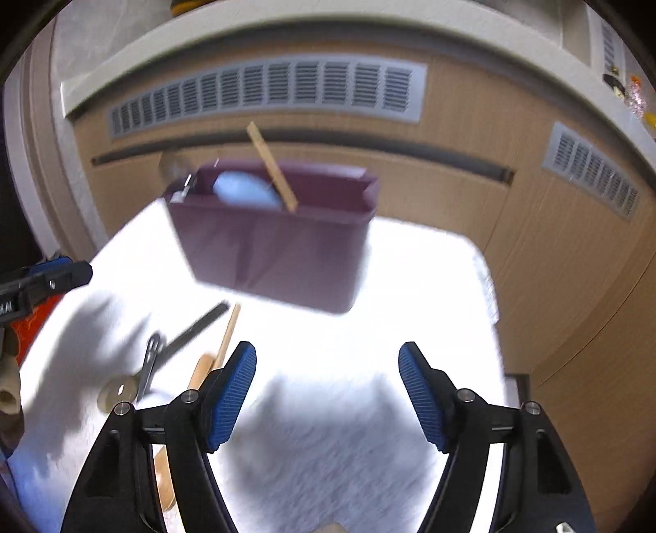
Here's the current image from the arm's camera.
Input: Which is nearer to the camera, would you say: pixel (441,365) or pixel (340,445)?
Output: Pixel (340,445) sits closer.
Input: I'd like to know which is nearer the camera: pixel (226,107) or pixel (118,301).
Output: Pixel (118,301) is the nearer one.
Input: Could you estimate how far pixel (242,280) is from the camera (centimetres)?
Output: Its depth is about 22.9 cm.
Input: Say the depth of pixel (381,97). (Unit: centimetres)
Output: About 24.6 cm.
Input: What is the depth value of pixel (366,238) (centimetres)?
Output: 17.7 cm from the camera.
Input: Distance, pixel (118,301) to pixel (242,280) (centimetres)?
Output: ~16.8 cm
